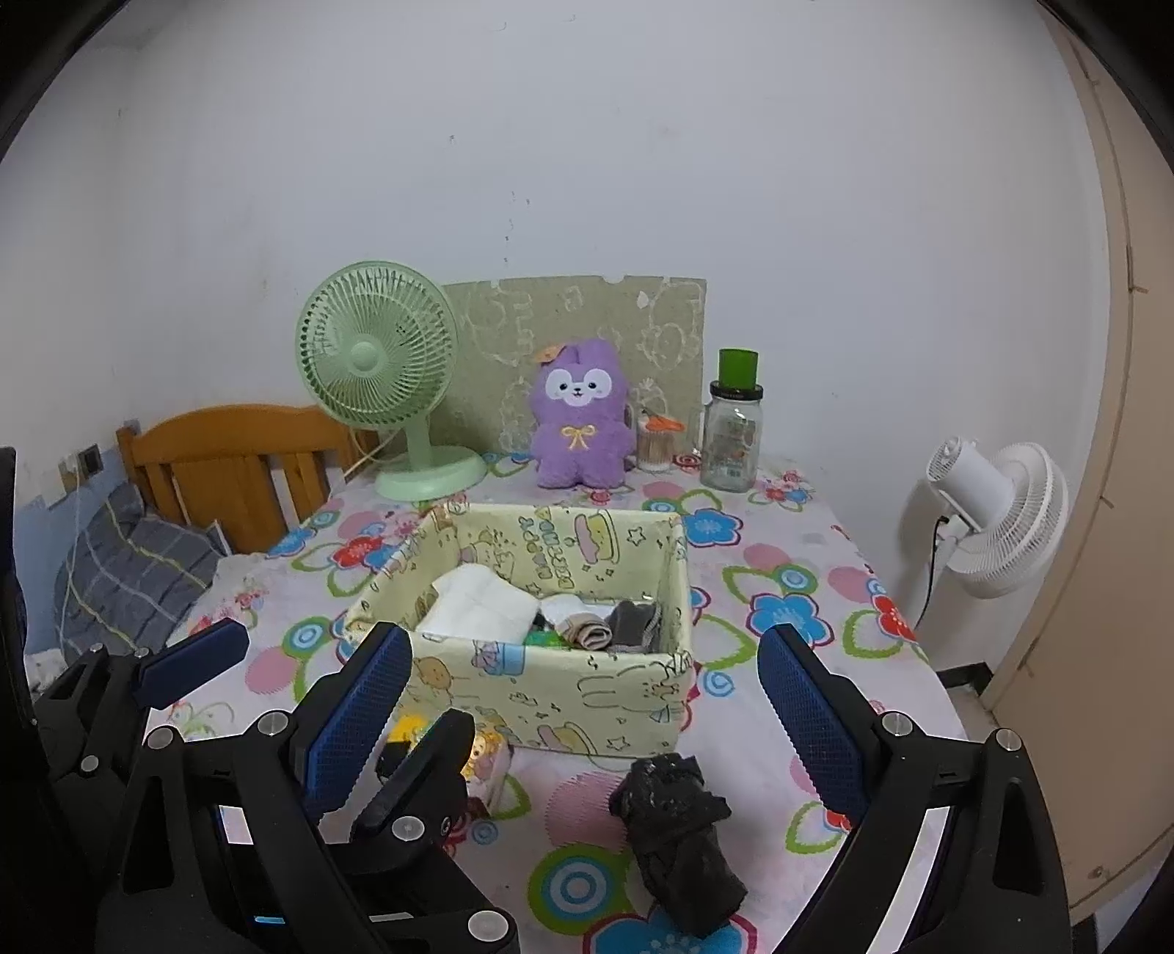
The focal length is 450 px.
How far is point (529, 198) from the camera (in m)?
0.557
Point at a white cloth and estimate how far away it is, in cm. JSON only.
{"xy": [475, 604], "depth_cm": 30.3}
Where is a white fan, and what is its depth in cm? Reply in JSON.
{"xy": [972, 485], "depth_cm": 50.5}
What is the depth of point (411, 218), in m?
0.574
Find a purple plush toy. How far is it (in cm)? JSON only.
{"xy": [585, 439], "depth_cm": 58.1}
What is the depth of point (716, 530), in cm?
49.4
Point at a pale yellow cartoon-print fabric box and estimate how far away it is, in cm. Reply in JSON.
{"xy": [560, 700], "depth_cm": 22.1}
